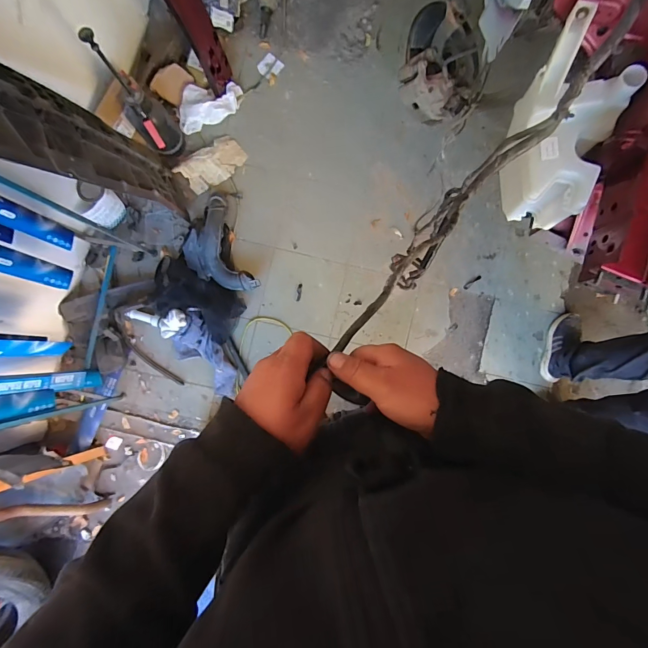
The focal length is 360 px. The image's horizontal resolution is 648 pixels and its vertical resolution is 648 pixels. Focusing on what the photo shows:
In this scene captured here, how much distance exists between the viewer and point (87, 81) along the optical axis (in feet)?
4.269

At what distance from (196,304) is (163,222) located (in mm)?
389

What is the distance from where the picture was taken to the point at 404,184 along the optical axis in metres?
1.466

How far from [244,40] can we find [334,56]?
0.371 metres

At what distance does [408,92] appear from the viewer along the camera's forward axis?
1068 mm

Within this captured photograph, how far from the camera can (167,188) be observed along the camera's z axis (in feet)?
4.493

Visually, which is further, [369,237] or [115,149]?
[369,237]

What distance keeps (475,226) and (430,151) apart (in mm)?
347

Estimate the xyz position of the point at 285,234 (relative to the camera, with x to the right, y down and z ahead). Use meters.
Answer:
(-0.153, -0.362, 1.487)

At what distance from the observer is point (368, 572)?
0.198 metres

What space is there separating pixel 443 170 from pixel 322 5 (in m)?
0.835

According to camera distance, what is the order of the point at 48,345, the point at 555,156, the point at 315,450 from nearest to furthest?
the point at 315,450
the point at 555,156
the point at 48,345

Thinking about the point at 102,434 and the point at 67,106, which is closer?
the point at 67,106

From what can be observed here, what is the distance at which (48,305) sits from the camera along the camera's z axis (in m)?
1.334

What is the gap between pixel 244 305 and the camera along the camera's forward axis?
1.435 m

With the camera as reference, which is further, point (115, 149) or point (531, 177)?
point (115, 149)

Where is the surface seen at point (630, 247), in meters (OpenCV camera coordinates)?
(0.500, -0.125, 0.575)

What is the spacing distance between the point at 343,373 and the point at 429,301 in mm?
1170

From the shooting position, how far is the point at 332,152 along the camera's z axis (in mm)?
1517

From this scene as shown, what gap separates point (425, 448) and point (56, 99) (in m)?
1.362

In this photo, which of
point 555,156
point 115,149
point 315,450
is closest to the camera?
point 315,450

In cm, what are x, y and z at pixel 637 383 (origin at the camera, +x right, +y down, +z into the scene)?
(128.8, 24.5, 141.6)

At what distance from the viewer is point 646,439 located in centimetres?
27.9
